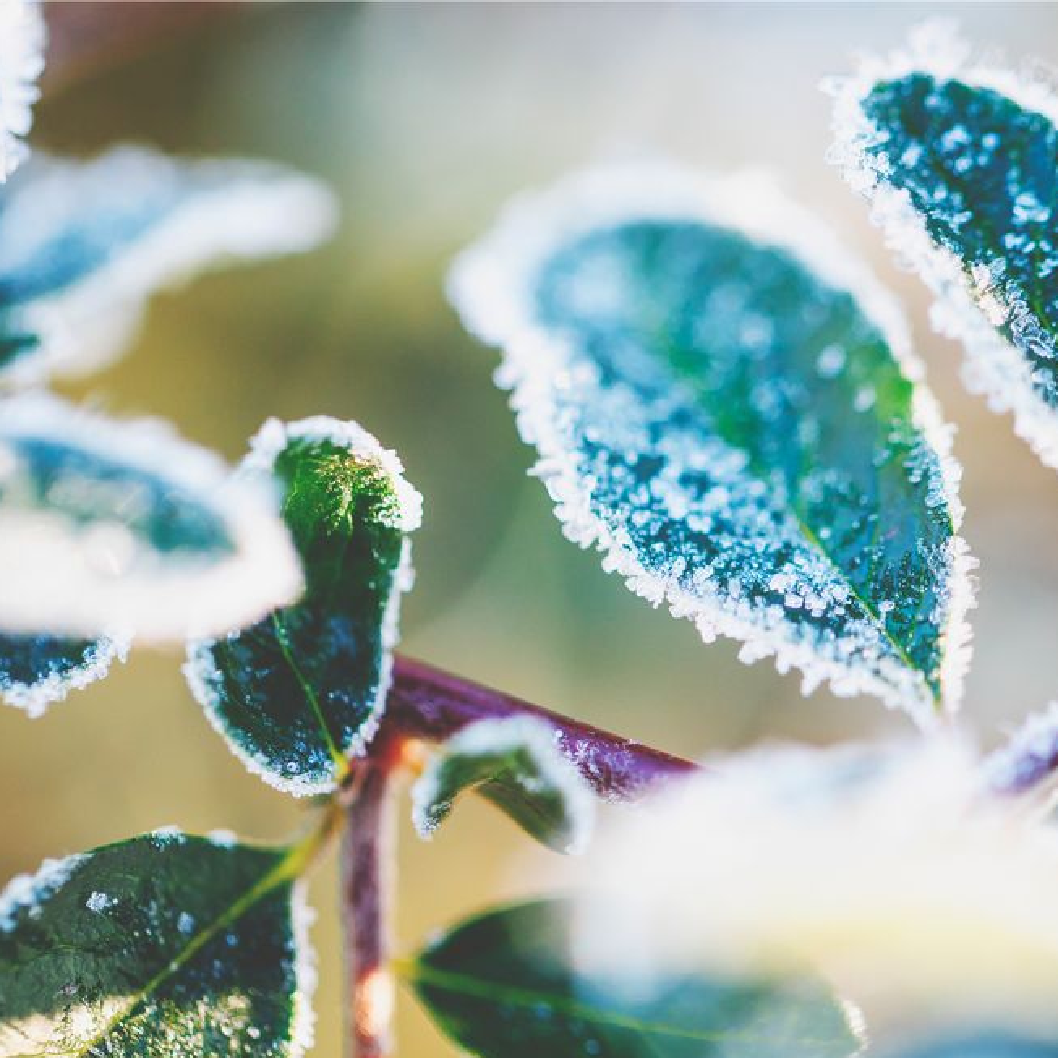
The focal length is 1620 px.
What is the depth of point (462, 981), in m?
0.063
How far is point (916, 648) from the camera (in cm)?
6.3
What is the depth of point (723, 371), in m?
0.061
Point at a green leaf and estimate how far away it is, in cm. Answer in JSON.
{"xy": [733, 423], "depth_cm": 6.1}
